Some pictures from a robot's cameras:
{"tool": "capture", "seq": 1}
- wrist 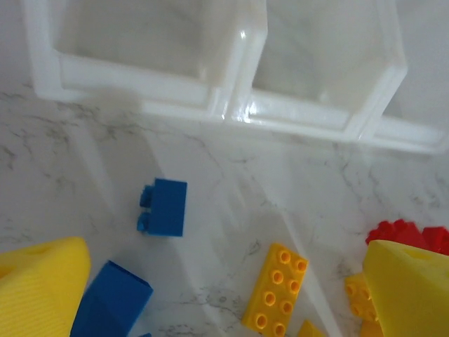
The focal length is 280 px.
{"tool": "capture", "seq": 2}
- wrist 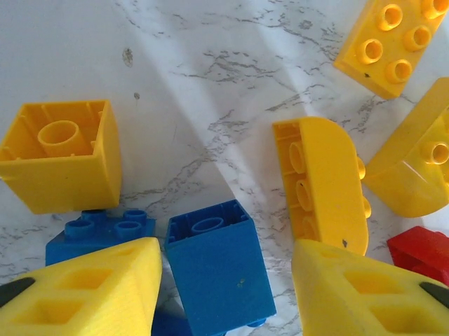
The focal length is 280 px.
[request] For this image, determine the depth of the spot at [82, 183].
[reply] 9.4 centimetres.
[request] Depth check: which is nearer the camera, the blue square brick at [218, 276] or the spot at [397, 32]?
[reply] The blue square brick at [218, 276].
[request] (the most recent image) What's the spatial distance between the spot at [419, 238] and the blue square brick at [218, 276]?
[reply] 10.2 centimetres.
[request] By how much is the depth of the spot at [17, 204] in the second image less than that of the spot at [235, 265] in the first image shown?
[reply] 9.5 centimetres.
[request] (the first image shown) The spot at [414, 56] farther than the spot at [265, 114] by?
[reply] 10.3 centimetres.
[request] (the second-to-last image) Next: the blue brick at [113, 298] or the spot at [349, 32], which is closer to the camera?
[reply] The blue brick at [113, 298].
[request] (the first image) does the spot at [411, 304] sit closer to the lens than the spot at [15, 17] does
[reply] Yes.
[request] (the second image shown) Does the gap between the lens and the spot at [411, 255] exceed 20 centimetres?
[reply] No.
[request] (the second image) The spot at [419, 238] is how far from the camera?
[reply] 13.0 centimetres.
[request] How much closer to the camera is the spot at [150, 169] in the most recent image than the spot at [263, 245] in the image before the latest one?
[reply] 10.1 centimetres.
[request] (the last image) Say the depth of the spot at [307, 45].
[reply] 12.2 centimetres.
